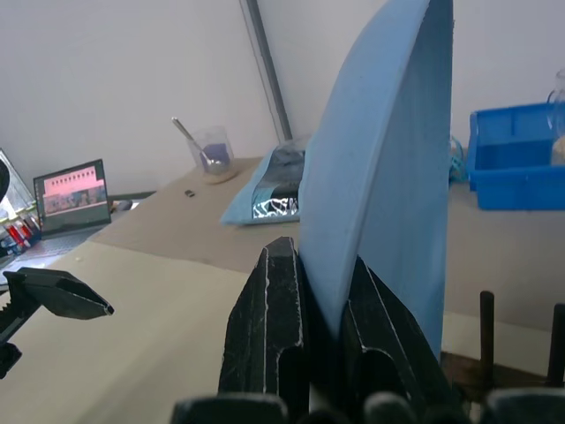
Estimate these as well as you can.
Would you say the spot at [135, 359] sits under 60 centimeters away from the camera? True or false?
true
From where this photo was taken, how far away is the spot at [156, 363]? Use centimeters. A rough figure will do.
36 centimeters
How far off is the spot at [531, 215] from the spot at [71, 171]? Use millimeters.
1201 millimeters
